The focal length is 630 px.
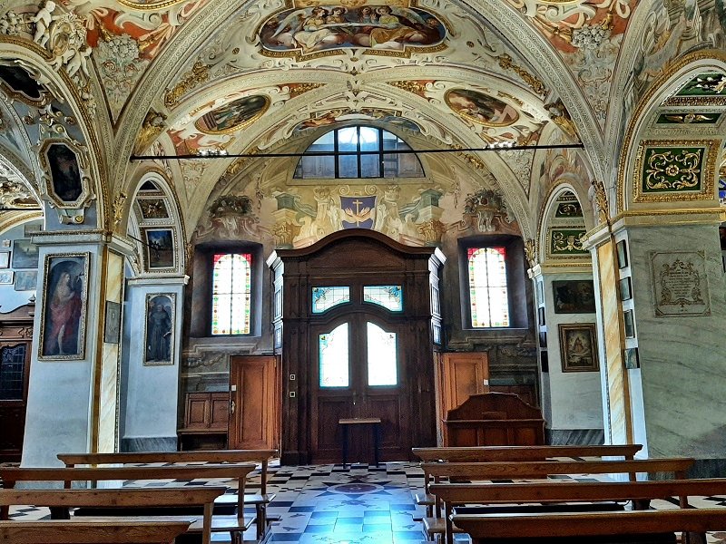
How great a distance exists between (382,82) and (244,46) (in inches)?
129

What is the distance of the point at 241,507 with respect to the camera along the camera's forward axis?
5.71m

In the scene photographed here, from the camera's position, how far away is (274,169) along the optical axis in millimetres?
15398

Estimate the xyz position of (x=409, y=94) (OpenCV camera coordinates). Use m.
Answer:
(0.97, -3.67, 13.05)

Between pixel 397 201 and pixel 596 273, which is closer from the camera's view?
pixel 596 273

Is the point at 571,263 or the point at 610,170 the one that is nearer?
the point at 610,170

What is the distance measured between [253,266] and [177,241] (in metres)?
1.89

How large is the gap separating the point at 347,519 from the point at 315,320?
18.9 feet

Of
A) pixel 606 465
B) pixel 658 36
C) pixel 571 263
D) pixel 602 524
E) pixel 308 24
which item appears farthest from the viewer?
pixel 571 263

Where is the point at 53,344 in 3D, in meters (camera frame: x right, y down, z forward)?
(-4.61, 1.09, 9.41)

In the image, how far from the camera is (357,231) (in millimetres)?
13094

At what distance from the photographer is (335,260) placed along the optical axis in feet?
42.5

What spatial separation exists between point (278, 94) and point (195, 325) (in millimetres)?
5682

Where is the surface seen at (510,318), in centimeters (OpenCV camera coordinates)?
(349, 111, 1493)

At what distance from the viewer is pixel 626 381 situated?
9.48 metres

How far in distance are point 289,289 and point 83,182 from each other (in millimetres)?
4604

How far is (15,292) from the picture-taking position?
51.2ft

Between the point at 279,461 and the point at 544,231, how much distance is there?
24.1 ft

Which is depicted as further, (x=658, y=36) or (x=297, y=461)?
(x=297, y=461)

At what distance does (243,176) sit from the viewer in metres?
15.3

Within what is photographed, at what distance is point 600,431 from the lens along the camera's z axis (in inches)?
522

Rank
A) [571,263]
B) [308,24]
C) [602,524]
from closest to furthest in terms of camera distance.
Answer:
1. [602,524]
2. [308,24]
3. [571,263]

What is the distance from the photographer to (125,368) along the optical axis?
49.5 ft
